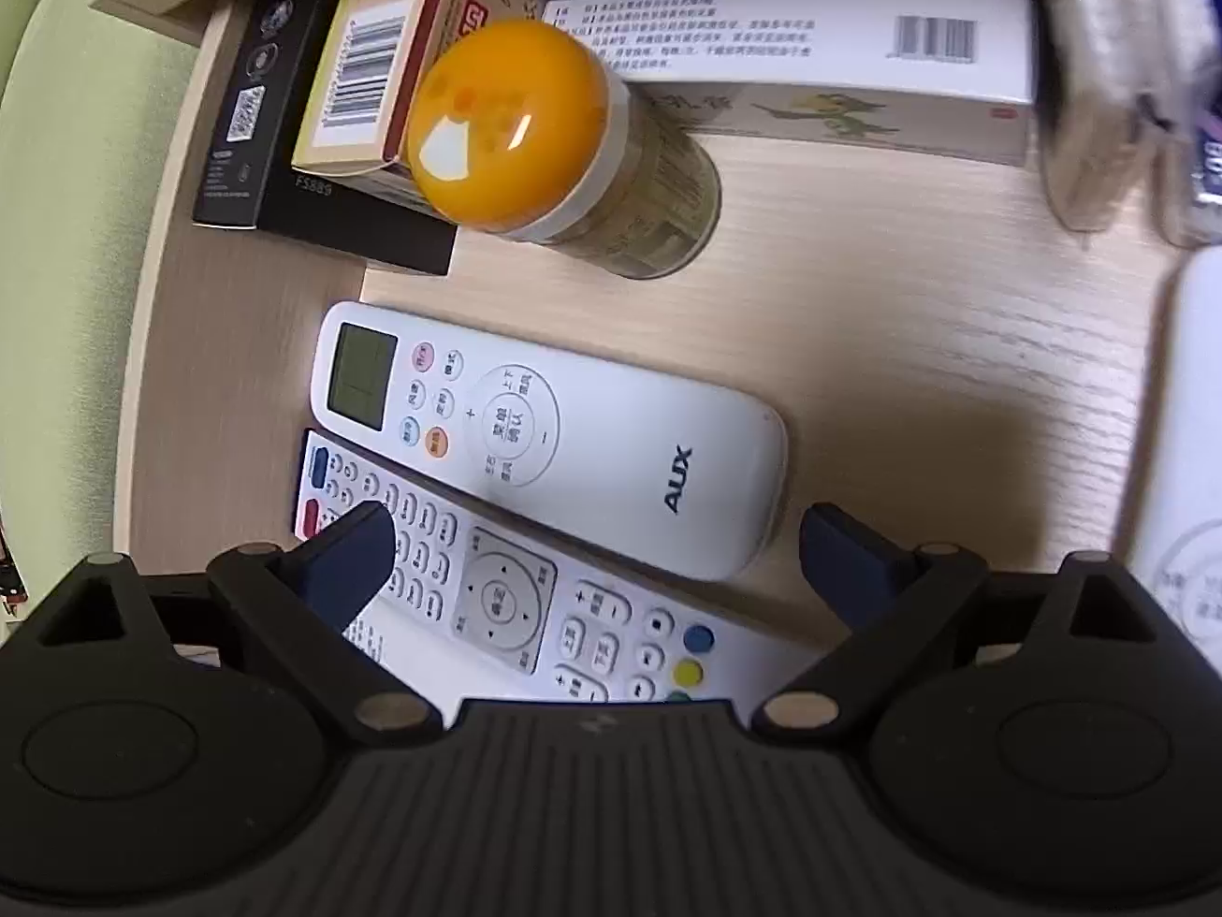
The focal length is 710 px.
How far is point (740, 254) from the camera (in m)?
0.165
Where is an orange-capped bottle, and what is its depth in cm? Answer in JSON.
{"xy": [526, 141], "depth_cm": 11.7}
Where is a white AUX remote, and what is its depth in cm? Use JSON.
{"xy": [656, 467], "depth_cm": 15.3}
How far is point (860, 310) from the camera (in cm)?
15.0
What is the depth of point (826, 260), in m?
0.154
